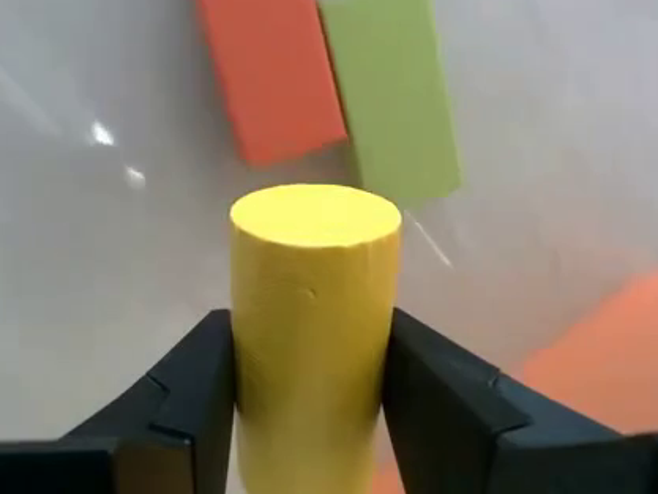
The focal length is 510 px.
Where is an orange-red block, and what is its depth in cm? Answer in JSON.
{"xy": [269, 65], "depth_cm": 13.9}
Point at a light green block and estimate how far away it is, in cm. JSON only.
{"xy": [398, 87], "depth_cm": 14.2}
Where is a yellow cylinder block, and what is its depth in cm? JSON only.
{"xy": [314, 303], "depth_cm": 8.0}
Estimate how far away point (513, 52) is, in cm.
15.6
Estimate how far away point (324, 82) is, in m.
0.141
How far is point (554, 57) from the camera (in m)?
0.158
